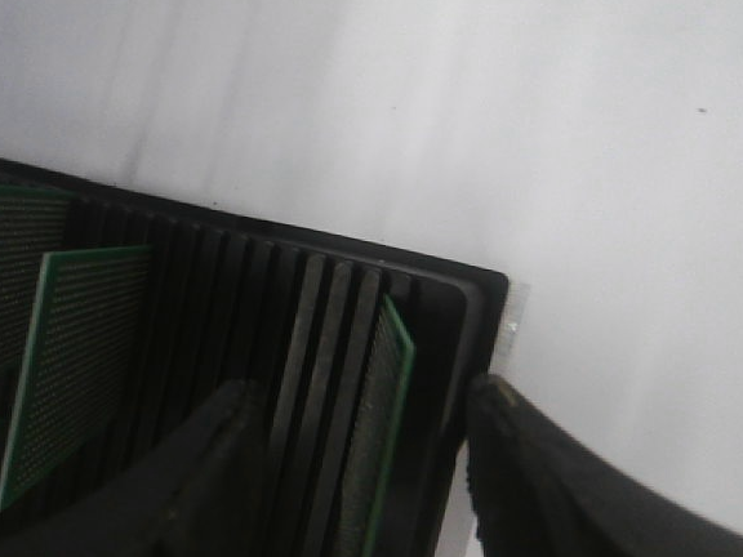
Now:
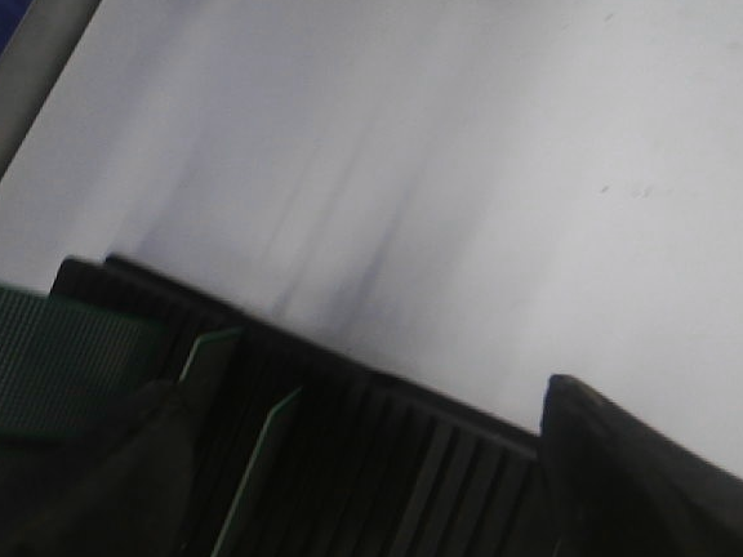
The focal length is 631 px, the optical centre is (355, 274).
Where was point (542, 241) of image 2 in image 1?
[415, 37]
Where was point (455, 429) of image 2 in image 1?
[331, 260]
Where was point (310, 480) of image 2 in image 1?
[176, 347]
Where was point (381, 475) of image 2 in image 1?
[253, 325]
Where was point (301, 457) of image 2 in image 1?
[162, 323]
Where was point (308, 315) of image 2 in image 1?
[163, 172]
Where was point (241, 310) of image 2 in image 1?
[86, 180]
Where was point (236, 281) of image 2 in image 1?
[75, 149]
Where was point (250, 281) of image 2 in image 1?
[92, 146]
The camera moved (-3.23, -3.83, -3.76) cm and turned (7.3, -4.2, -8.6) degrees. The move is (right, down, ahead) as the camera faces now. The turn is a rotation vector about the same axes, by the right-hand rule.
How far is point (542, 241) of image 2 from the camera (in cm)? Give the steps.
Same point in image 1: (415, 37)
Lens distortion: small
Without the rotation = (415, 37) rotated by (-7.3, 4.2, 8.6) degrees = (487, 137)
Disparity in y = 137 - 241 = -104 px
Pixels from centre = 137 - 274 = -137 px
Depth = (focal length · move down - pixels from centre · move ahead) / disparity = (631 · (-3.83) - (-137) · (-3.76)) / (-104) = (-2416.73 - 515.12) / (-104) = -2931.85 / (-104) = 28.2 cm
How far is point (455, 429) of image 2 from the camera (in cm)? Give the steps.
Same point in image 1: (331, 260)
Lens distortion: small
Without the rotation = (331, 260) rotated by (-7.3, 4.2, 8.6) degrees = (373, 340)
Disparity in y = 340 - 429 = -89 px
Pixels from centre = 340 - 274 = 66 px
Depth = (focal length · move down - pixels from centre · move ahead) / disparity = (631 · (-3.83) - 66 · (-3.76)) / (-89) = (-2416.73 - (-248.16)) / (-89) = -2168.57 / (-89) = 24.4 cm
